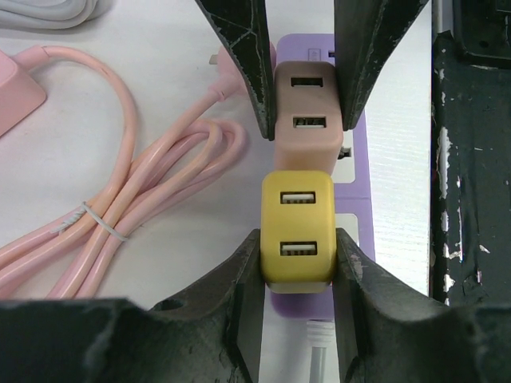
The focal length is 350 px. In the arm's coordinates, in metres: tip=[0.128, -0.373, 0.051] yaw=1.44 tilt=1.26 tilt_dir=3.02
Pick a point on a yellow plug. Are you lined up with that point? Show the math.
Yellow plug: at (298, 242)
Where the gripper would land if lowered vertically: (300, 235)
Offset right in the picture ≈ 0.000 m
Offset up in the picture ≈ -0.011 m
Picture right, in the arm's axes = (cos(yaw), sin(yaw)) = (cos(1.44), sin(1.44)) = (0.130, 0.991)
Picture up, in the arm's axes = (-sin(yaw), cos(yaw)) = (-0.991, 0.130)
Move = offset right × picture right + offset up × picture up = 0.000 × (0.130, 0.991) + (-0.011) × (-0.991, 0.130) = (0.011, -0.001) m
Goal = tip + move = (0.128, -0.373) + (0.011, -0.001) = (0.139, -0.374) m
Length of the move = √(0.011² + (-0.001)²) = 0.011 m
Lined up (within 0.02 m)? 0.011 < 0.02, so yes
